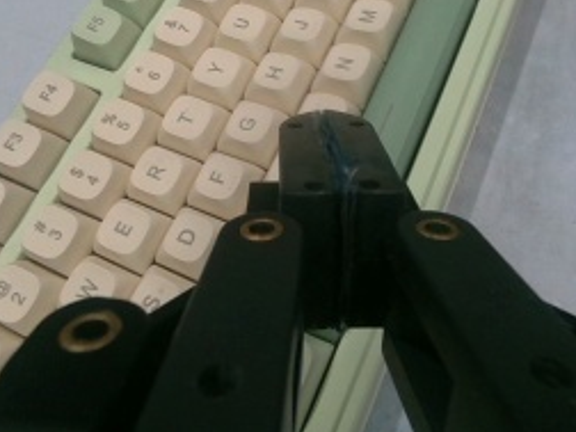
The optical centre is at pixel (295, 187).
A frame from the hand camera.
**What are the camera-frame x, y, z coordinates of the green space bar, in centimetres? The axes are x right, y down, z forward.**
(3.6, -4.1, 14.7)

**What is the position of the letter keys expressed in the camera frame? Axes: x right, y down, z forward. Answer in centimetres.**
(-3.2, -1.7, 14.8)

